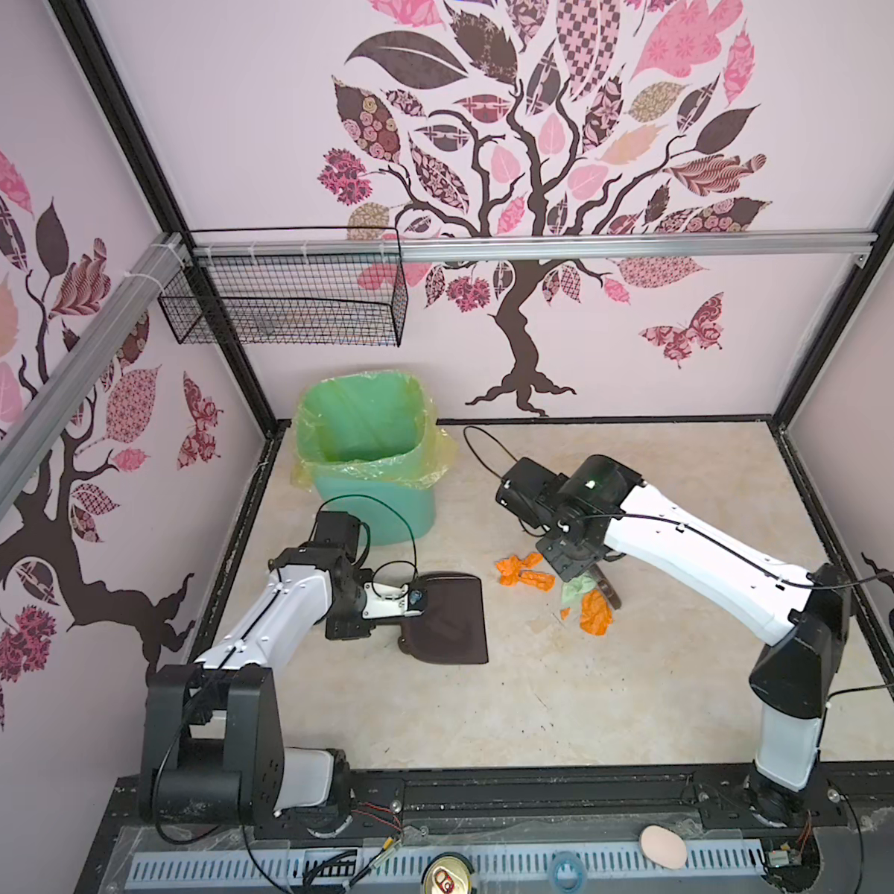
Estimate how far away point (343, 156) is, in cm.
83.4
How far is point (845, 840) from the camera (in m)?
0.733
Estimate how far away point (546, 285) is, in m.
1.034
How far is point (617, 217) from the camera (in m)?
0.930
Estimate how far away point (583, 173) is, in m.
0.868
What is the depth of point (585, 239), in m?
0.939
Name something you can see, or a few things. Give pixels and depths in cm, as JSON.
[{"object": "black wire mesh basket", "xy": [287, 287], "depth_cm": 96.4}]
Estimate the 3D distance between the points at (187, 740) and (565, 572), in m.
0.431
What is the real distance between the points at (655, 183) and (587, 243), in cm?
14.0
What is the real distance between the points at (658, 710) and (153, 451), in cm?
89.2
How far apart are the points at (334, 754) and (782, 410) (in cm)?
113.7
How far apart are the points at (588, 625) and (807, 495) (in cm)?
60.5
